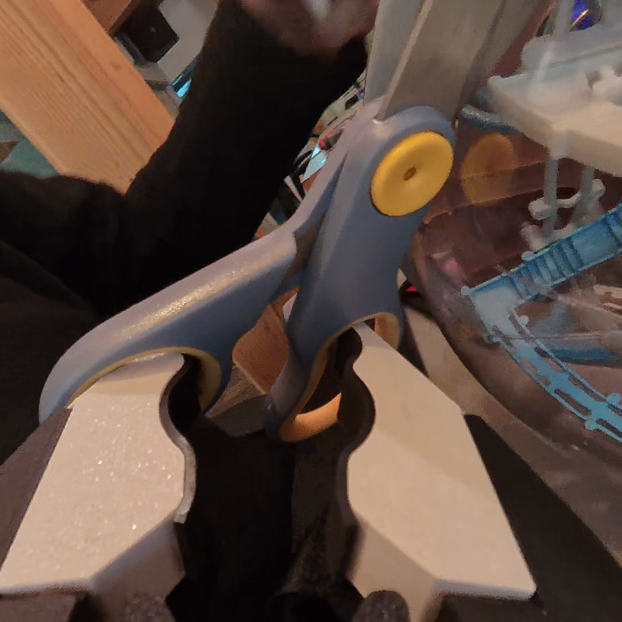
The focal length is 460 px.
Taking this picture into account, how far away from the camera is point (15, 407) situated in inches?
7.28

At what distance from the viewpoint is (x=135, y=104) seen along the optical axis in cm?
77.9

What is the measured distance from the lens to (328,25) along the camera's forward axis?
0.236 m

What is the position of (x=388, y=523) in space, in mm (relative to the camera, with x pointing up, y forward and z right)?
(-32, 69, 11)

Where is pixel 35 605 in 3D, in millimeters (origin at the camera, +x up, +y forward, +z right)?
(-38, 53, -35)

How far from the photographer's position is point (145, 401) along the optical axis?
8.9cm

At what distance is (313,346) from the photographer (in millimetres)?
116

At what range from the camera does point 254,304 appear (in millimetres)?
102

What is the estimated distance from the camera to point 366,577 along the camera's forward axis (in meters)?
0.070

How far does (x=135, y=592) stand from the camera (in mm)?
60

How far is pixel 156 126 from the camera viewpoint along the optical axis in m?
0.806

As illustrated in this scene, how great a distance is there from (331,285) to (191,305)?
0.031m

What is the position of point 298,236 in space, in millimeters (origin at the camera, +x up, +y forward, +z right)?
(15, 102, -4)
